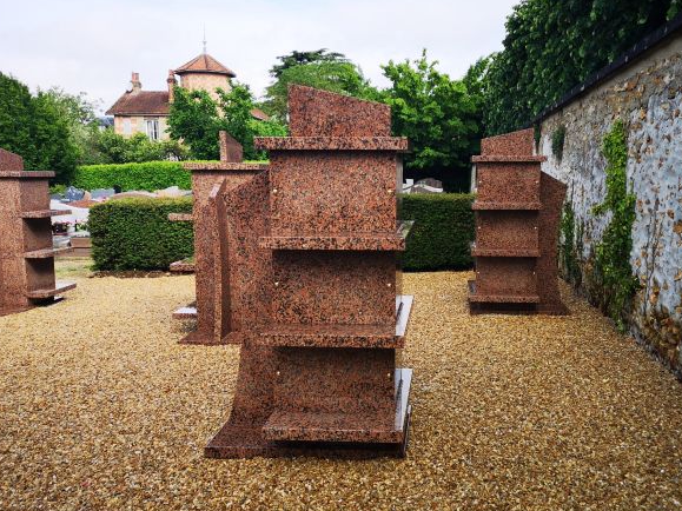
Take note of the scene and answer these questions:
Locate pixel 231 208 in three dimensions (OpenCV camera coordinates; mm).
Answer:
(-737, -313, 3932)

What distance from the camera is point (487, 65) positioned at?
23.8 meters

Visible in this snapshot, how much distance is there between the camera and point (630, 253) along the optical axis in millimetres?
7017

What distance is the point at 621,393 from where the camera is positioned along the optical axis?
5122mm

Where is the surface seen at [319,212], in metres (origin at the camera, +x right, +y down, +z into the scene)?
(-0.14, -0.28, 3.80)

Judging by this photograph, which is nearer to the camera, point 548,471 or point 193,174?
point 548,471

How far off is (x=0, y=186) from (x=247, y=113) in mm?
25103

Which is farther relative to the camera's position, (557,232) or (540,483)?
(557,232)

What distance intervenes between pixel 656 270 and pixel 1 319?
8710 mm

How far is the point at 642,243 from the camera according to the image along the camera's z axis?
6.59 meters

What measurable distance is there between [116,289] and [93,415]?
666 centimetres

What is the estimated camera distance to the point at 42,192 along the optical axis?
9.17 m

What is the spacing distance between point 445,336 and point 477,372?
1.49 m

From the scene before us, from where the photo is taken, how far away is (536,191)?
8.27m

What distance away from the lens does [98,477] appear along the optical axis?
3743mm

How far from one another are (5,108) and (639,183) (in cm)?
3378

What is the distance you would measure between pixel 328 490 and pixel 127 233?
10695 mm

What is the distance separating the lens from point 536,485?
3.54 metres

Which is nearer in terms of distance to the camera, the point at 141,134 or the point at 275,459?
the point at 275,459

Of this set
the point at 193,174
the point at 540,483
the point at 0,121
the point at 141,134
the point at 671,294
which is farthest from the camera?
the point at 141,134

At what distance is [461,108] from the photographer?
22948 millimetres

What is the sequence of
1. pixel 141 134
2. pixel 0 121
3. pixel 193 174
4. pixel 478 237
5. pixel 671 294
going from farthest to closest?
1. pixel 141 134
2. pixel 0 121
3. pixel 478 237
4. pixel 193 174
5. pixel 671 294

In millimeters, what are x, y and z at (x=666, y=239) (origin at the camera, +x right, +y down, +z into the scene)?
(3274, -160, 5919)
